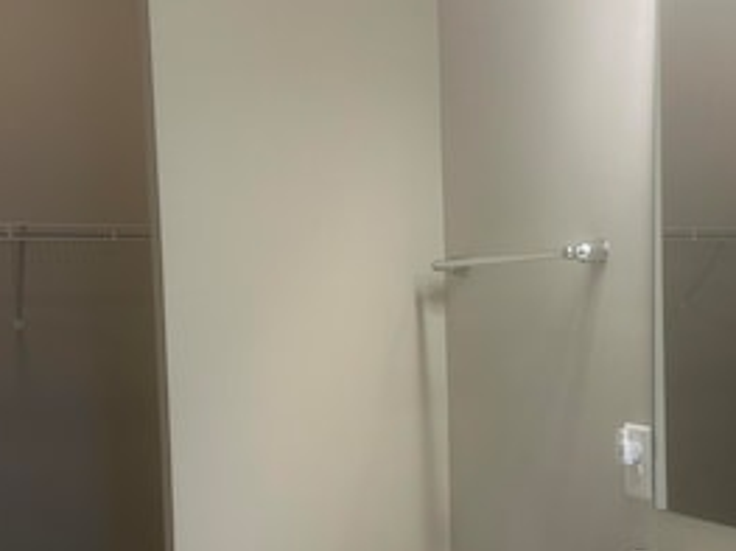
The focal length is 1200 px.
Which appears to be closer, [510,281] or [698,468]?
[698,468]

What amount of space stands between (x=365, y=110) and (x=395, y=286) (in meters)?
0.39

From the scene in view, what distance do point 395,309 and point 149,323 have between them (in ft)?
4.69

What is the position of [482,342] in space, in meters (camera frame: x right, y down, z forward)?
(0.25, 0.14, 2.54)

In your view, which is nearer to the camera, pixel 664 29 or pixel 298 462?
pixel 664 29

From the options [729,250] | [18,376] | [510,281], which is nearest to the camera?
[729,250]

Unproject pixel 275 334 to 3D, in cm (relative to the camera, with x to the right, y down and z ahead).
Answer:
(-20, 13, 257)

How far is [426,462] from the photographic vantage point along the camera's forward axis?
2.69 m

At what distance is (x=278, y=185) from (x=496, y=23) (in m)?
0.56

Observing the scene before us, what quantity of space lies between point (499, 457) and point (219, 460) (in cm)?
59

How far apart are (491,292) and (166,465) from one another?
0.77 m

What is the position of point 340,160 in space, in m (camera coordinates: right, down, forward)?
(-0.06, -0.24, 2.65)

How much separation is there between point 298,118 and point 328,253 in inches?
11.4

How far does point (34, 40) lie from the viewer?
3804 mm

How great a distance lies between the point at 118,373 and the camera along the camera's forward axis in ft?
12.7

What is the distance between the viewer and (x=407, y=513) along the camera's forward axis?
2676 millimetres

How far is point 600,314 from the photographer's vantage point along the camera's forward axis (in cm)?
213

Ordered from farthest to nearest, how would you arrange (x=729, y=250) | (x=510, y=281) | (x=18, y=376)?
1. (x=18, y=376)
2. (x=510, y=281)
3. (x=729, y=250)

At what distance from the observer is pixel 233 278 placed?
2.53 m

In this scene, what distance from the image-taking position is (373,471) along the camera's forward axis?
2.65 meters

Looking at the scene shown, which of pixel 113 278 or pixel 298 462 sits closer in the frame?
pixel 298 462

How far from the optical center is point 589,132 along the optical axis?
7.13 feet

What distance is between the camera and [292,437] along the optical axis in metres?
2.57
